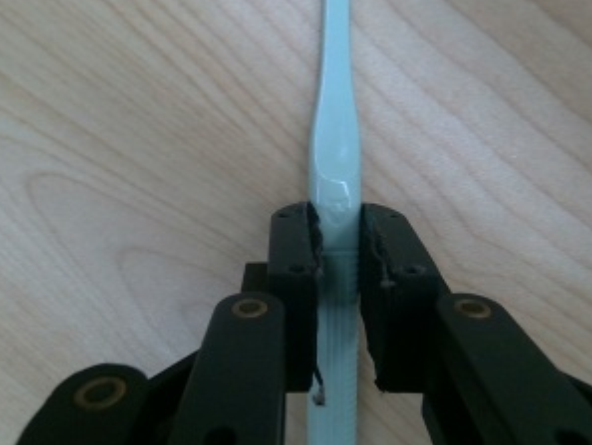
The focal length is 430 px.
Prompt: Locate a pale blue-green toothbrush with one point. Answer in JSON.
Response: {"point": [335, 158]}

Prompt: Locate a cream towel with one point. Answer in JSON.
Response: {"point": null}

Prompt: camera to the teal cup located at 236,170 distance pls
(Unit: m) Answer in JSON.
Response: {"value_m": null}

